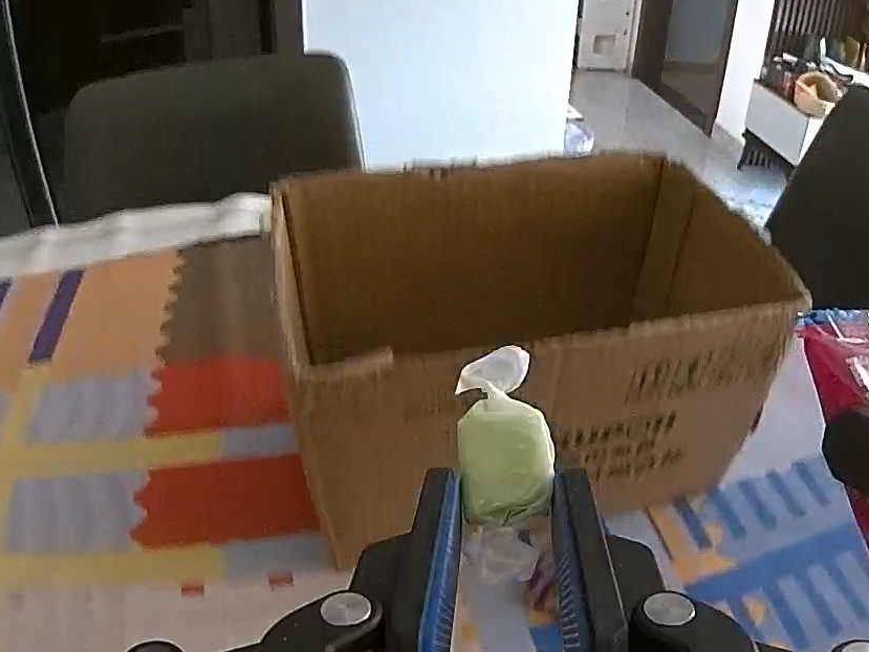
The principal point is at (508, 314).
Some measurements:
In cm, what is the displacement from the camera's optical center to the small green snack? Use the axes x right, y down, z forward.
(0.0, 2.2, 12.5)

